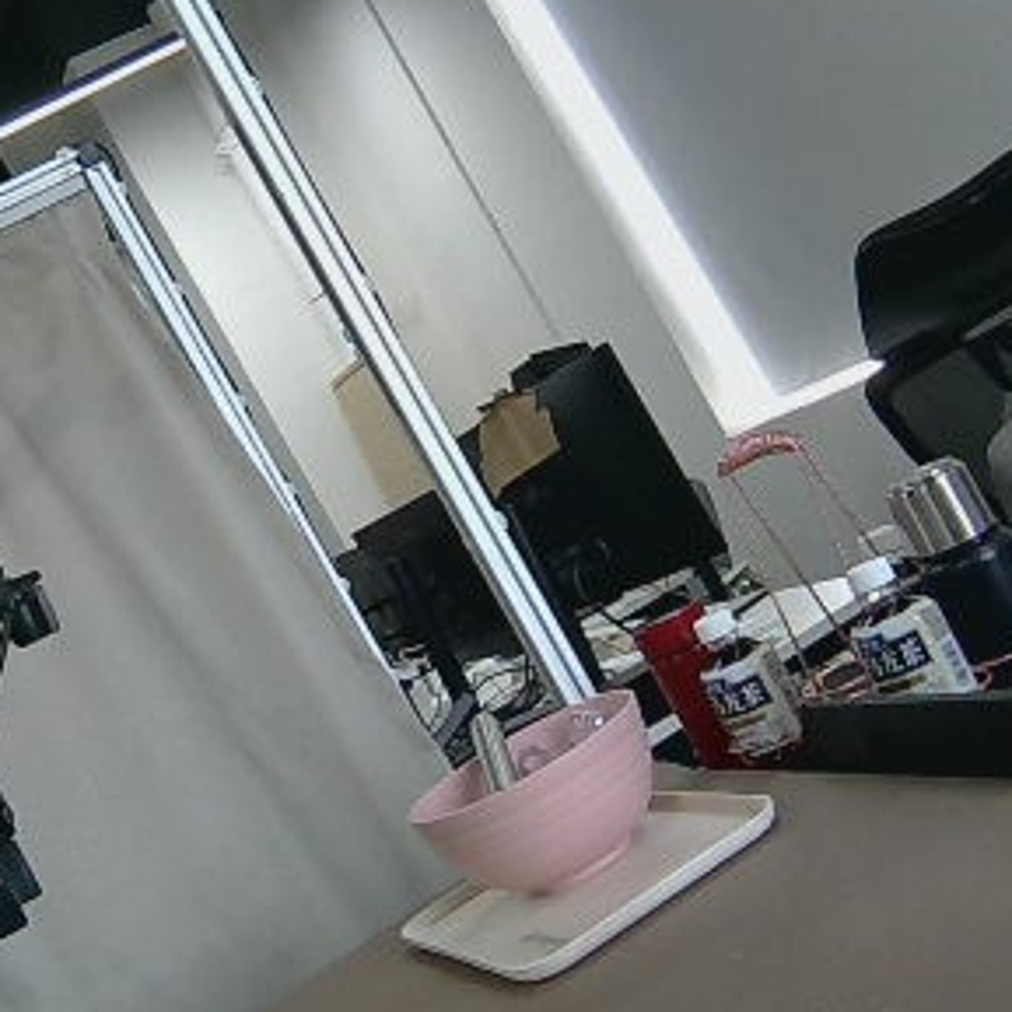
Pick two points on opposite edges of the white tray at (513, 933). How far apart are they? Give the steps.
Actual size ~ 25.8 cm
Edges: (450, 956), (771, 807)
Size in the image = sqrt((771 - 450)**2 + (956 - 807)**2) = 354 px
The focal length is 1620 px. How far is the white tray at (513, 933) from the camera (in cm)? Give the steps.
Distance = focal length * actual size / size in the image = 1620 * 25.8 / 354 = 118.1 cm
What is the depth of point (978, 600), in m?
1.129
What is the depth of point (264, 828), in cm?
197.6
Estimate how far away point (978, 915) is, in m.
0.778
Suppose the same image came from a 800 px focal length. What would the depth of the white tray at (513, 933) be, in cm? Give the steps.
Distance = focal length * actual size / size in the image = 800 * 25.8 / 354 = 58.3 cm
